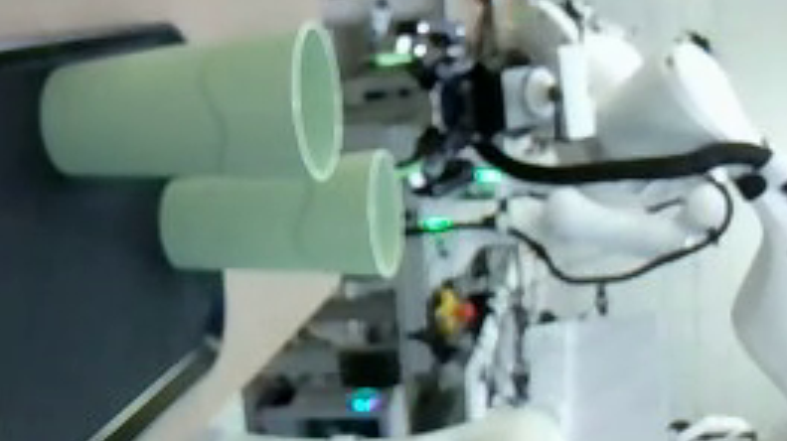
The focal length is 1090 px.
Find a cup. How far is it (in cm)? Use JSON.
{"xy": [192, 108], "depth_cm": 58.0}
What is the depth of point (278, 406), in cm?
318.2
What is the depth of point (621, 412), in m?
2.50
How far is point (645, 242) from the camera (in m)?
2.35
